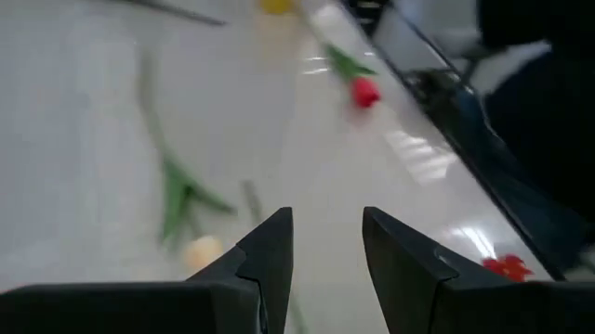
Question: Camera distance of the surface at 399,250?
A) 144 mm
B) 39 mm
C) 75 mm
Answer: C)

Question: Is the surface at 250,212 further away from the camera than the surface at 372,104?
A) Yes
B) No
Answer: B)

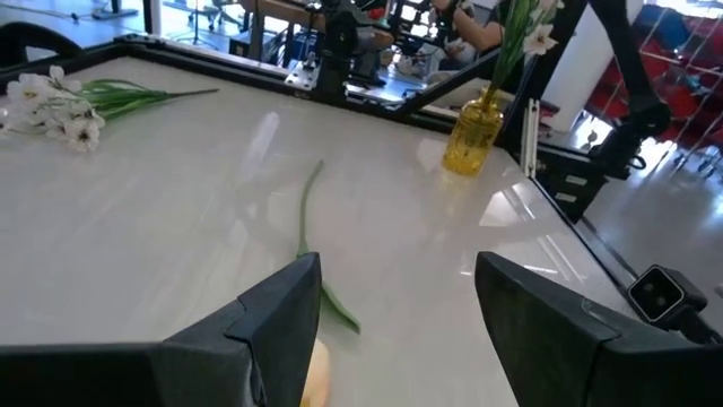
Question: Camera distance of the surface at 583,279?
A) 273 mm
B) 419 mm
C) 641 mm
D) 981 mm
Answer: B)

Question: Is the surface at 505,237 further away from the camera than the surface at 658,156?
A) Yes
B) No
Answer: B)

